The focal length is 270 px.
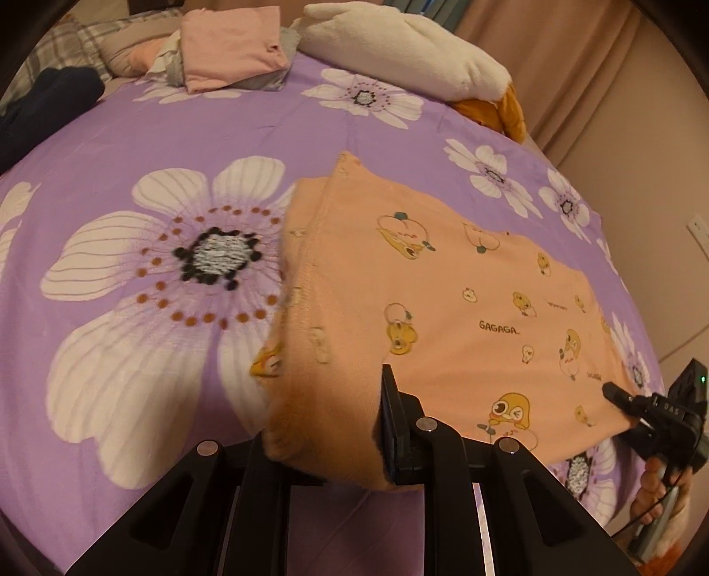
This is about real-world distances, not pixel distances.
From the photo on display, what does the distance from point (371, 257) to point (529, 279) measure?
16.2 cm

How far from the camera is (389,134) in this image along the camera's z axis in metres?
0.37

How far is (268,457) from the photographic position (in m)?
0.07

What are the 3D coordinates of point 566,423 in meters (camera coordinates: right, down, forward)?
(0.158, 0.089, 0.143)

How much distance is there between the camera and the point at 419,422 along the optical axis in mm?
81

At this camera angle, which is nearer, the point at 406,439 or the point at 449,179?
the point at 406,439

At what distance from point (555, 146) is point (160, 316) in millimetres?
1842

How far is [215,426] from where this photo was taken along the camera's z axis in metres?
0.09

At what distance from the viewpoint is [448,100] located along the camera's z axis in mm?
479

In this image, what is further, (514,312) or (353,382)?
(514,312)

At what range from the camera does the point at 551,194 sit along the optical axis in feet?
1.76

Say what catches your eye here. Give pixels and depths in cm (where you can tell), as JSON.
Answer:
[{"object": "small orange garment", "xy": [443, 283], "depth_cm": 17.2}, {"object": "purple flowered bedsheet", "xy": [132, 146]}, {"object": "dark blue cloth", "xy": [44, 106]}, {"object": "folded pink garment", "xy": [231, 42]}]

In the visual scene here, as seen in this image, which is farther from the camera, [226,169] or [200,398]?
[226,169]

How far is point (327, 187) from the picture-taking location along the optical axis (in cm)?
18.3

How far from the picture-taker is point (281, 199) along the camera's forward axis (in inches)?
7.43

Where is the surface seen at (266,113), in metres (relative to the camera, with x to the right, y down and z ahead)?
(-0.119, -0.259, 0.295)

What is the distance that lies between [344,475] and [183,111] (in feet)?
1.39

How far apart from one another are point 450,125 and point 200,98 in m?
0.49
